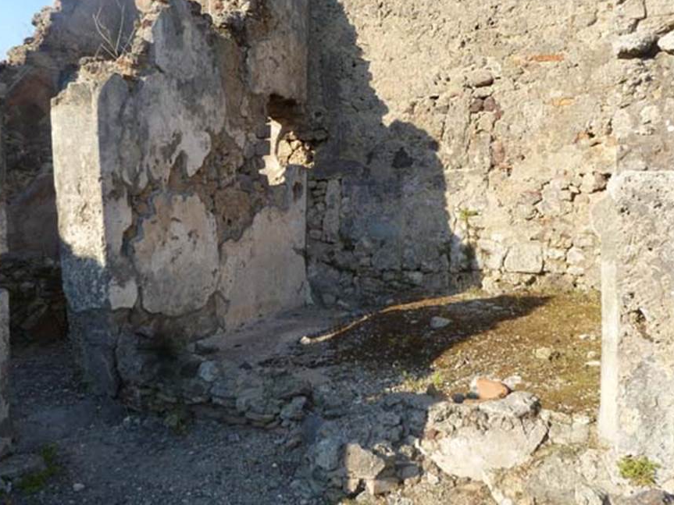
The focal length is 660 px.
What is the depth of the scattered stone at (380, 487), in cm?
281.1
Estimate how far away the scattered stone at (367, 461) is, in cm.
283.6
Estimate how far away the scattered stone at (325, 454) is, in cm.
292.6
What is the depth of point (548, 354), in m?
3.779
